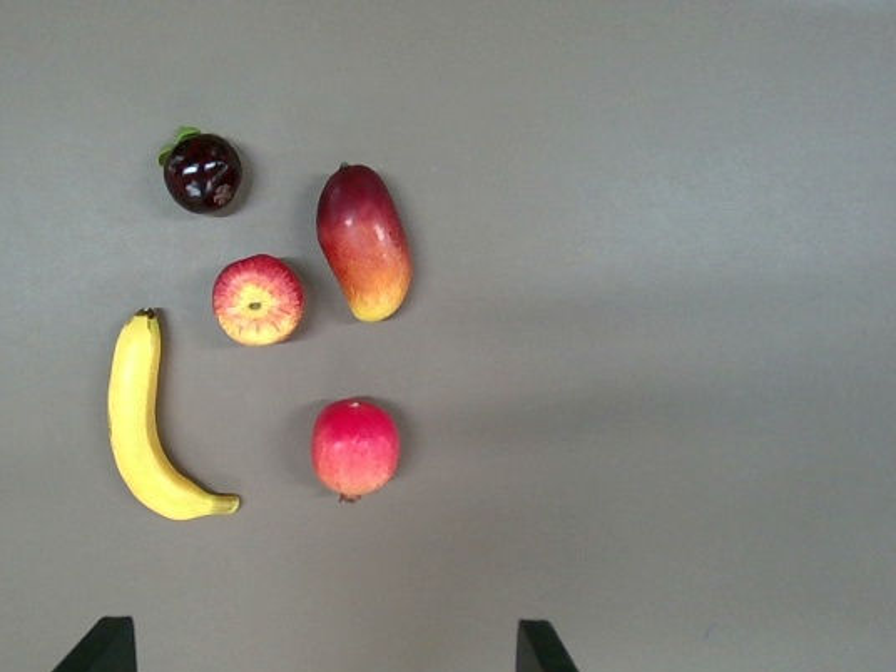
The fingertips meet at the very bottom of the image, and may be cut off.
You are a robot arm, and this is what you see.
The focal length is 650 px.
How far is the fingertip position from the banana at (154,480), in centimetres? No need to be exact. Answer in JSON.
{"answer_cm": 42}

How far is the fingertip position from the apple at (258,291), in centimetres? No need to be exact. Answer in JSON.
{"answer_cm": 37}

